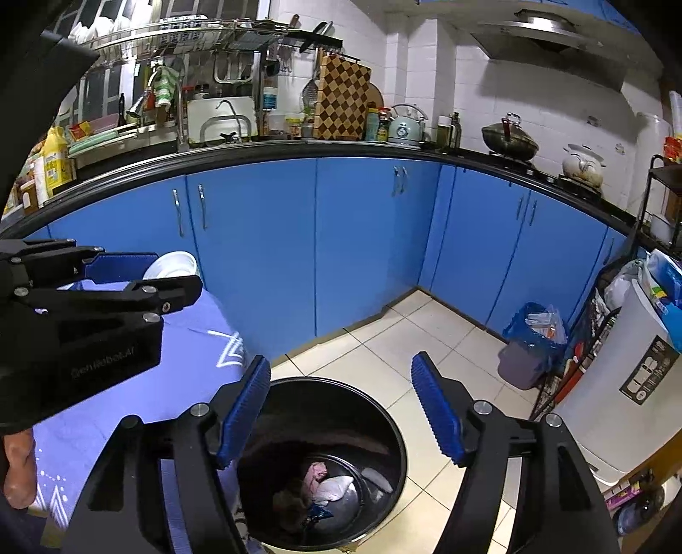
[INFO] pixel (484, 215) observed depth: 102.8cm
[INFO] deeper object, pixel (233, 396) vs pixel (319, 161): Pixel (319, 161)
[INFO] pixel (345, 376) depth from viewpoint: 97.5cm
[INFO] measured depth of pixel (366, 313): 121.1cm
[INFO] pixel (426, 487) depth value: 59.0cm
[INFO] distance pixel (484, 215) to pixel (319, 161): 78.4cm
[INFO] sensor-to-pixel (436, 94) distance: 118.5cm
